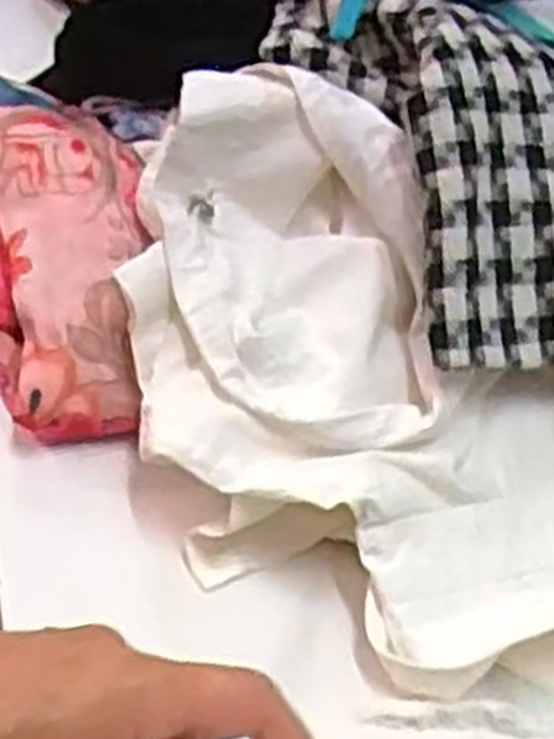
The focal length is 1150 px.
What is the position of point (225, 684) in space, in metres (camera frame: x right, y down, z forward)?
(-0.015, 0.090, 0.340)

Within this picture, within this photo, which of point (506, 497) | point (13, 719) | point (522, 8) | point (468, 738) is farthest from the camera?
point (522, 8)

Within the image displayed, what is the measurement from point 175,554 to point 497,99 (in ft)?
0.731

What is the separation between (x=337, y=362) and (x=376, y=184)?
0.253 ft

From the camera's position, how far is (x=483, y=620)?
17.24 inches

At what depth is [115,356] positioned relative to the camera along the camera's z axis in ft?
1.549

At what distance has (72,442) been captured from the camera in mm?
481

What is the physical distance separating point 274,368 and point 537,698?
155 mm

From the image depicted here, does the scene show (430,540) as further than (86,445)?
No

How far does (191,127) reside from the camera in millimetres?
464

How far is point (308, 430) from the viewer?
0.440 m

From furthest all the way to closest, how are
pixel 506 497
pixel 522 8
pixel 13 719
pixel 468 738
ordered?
pixel 522 8
pixel 506 497
pixel 468 738
pixel 13 719

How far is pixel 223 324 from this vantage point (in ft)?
1.471

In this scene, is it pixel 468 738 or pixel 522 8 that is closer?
pixel 468 738

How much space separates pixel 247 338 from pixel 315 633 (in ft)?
0.374

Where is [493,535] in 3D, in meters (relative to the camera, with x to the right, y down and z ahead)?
(0.083, 0.063, 0.450)

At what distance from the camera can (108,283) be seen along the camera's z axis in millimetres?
478

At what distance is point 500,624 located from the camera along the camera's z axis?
44.0 centimetres

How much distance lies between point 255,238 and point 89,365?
0.089m

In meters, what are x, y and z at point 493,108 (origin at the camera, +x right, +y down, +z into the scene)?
(0.088, -0.106, 0.460)

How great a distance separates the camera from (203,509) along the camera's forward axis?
0.457 metres

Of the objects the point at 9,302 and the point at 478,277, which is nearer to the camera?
the point at 478,277

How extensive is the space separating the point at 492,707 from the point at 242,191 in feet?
0.735
